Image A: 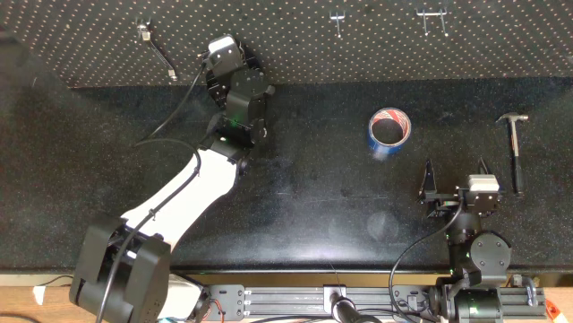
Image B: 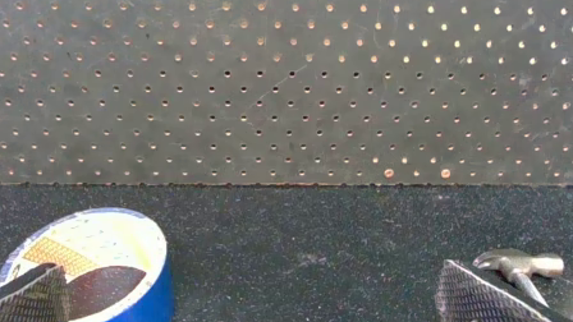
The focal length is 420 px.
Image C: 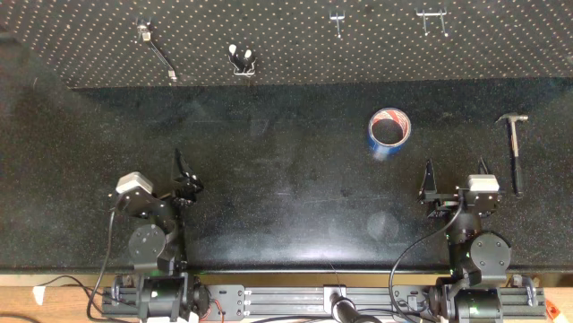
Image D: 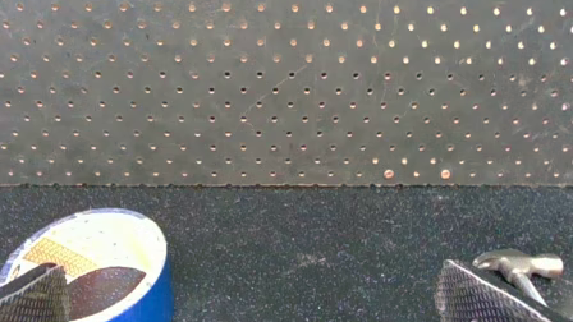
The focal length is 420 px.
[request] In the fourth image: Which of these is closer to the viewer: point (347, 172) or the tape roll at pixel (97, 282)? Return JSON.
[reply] {"answer": "tape roll at pixel (97, 282)"}
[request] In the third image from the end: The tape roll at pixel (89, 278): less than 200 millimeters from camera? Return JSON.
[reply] {"answer": false}
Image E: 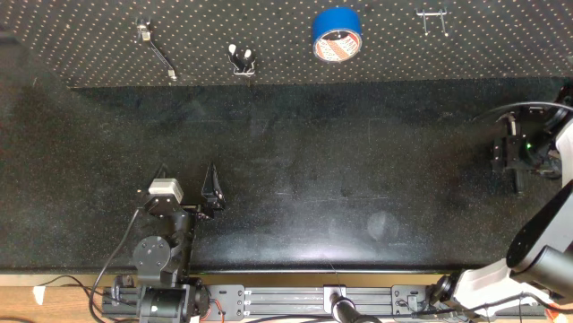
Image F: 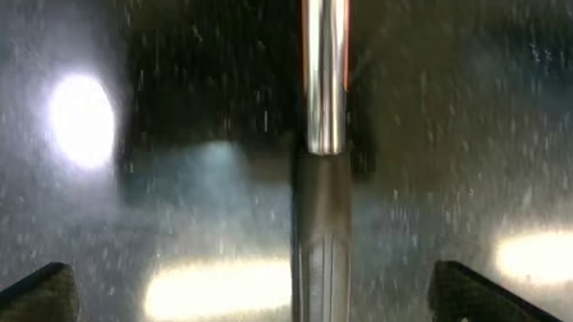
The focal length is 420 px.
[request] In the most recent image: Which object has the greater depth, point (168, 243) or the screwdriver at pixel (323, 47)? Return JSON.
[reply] {"answer": "point (168, 243)"}
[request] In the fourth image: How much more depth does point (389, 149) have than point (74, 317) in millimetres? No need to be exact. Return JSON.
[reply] {"answer_mm": 120}
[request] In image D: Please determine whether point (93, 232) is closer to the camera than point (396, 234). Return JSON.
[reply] {"answer": true}
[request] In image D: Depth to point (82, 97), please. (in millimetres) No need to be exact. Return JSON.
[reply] {"answer_mm": 329}
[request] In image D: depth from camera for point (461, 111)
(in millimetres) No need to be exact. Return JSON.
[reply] {"answer_mm": 365}
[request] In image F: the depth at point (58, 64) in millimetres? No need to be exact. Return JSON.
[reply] {"answer_mm": 99}
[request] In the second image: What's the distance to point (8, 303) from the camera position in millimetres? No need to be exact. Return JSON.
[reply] {"answer_mm": 73}
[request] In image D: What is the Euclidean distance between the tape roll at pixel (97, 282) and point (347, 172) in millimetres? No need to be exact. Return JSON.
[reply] {"answer_mm": 222}
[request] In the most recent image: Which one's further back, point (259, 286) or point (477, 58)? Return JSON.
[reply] {"answer": "point (259, 286)"}
